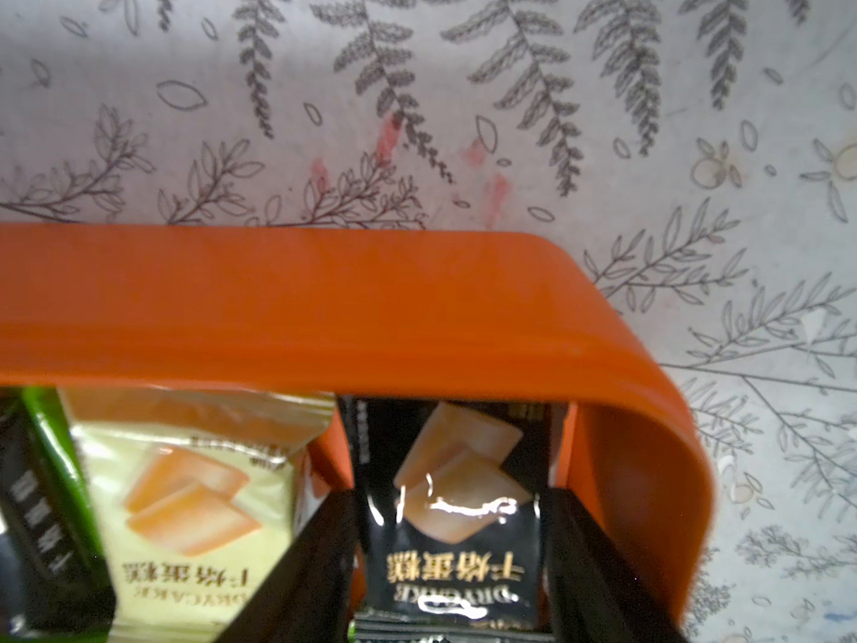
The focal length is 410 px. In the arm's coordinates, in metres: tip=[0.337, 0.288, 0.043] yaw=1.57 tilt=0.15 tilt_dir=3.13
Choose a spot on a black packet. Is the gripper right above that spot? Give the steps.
Black packet: at (421, 495)
Where the gripper would land: (452, 511)
Error right in the picture ~ -0.007 m
Error up in the picture ~ 0.011 m
Picture right, in the arm's axes = (cos(yaw), sin(yaw)) = (cos(1.57), sin(1.57)) = (0.001, 1.000)
Picture up, in the arm's axes = (-sin(yaw), cos(yaw)) = (-1.000, 0.001)
Move = error right * picture right + error up * picture up = -0.007 * (0.001, 1.000) + 0.011 * (-1.000, 0.001) = (-0.011, -0.007) m
Target = tip + move = (0.337, 0.288) + (-0.011, -0.007) = (0.326, 0.281) m
Distance to move = sqrt((-0.011)**2 + (-0.007)**2) = 0.013 m
Lined up (within 0.02 m)? 0.013 < 0.02, so yes
